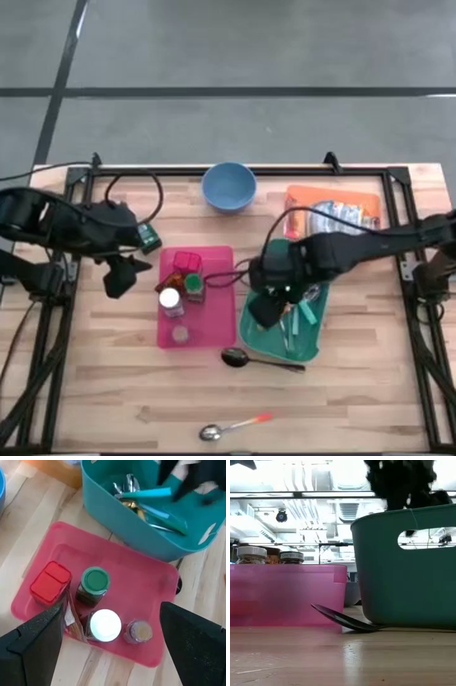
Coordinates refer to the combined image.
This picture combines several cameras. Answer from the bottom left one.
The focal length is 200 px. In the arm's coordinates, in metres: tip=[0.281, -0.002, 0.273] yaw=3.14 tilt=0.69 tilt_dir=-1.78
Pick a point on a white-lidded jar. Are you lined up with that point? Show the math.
White-lidded jar: pixel (105, 624)
Spot straight below the gripper: (82, 629)
Offset right in the picture ~ 0.034 m
Offset up in the picture ~ 0.008 m
Picture right, in the arm's axes = (cos(yaw), sin(yaw)) = (cos(3.14), sin(3.14)) = (-1.000, 0.002)
Picture up, in the arm's axes = (-sin(yaw), cos(yaw)) = (-0.002, -1.000)
Move = offset right * picture right + offset up * picture up = 0.034 * (-1.000, 0.002) + 0.008 * (-0.002, -1.000) = (-0.034, -0.008) m
New position = tip + move = (0.281, -0.002) + (-0.034, -0.008) = (0.247, -0.010) m
Length of the move = sqrt((-0.034)**2 + (-0.008)**2) = 0.035 m
Lined up (within 0.02 m)? 0.035 >= 0.02, so no
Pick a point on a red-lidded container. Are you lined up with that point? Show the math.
Red-lidded container: pixel (49, 581)
Spot straight below the gripper: (82, 629)
Offset right in the picture ~ -0.048 m
Offset up in the picture ~ 0.075 m
Picture right, in the arm's axes = (cos(yaw), sin(yaw)) = (cos(3.14), sin(3.14)) = (-1.000, 0.002)
Picture up, in the arm's axes = (-sin(yaw), cos(yaw)) = (-0.002, -1.000)
Move = offset right * picture right + offset up * picture up = -0.048 * (-1.000, 0.002) + 0.075 * (-0.002, -1.000) = (0.048, -0.075) m
New position = tip + move = (0.281, -0.002) + (0.048, -0.075) = (0.329, -0.077) m
Length of the move = sqrt(0.048**2 + (-0.075)**2) = 0.089 m
Lined up (within 0.02 m)? 0.089 >= 0.02, so no
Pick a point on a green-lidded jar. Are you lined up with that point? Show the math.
Green-lidded jar: pixel (95, 583)
Spot straight below the gripper: (82, 629)
Offset right in the picture ~ 0.020 m
Offset up in the picture ~ 0.067 m
Picture right, in the arm's axes = (cos(yaw), sin(yaw)) = (cos(3.14), sin(3.14)) = (-1.000, 0.002)
Picture up, in the arm's axes = (-sin(yaw), cos(yaw)) = (-0.002, -1.000)
Move = offset right * picture right + offset up * picture up = 0.020 * (-1.000, 0.002) + 0.067 * (-0.002, -1.000) = (-0.020, -0.067) m
New position = tip + move = (0.281, -0.002) + (-0.020, -0.067) = (0.261, -0.069) m
Length of the move = sqrt((-0.020)**2 + (-0.067)**2) = 0.070 m
Lined up (within 0.02 m)? 0.070 >= 0.02, so no
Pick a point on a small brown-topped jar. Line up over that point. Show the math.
Small brown-topped jar: pixel (139, 632)
Spot straight below the gripper: (82, 629)
Offset right in the picture ~ 0.102 m
Offset up in the picture ~ 0.000 m
Picture right, in the arm's axes = (cos(yaw), sin(yaw)) = (cos(3.14), sin(3.14)) = (-1.000, 0.002)
Picture up, in the arm's axes = (-sin(yaw), cos(yaw)) = (-0.002, -1.000)
Move = offset right * picture right + offset up * picture up = 0.102 * (-1.000, 0.002) + 0.000 * (-0.002, -1.000) = (-0.102, 0.000) m
New position = tip + move = (0.281, -0.002) + (-0.102, 0.000) = (0.179, -0.002) m
Length of the move = sqrt((-0.102)**2 + 0.000**2) = 0.102 m
Lined up before the move (within 0.02 m)? 0.102 >= 0.02, so no
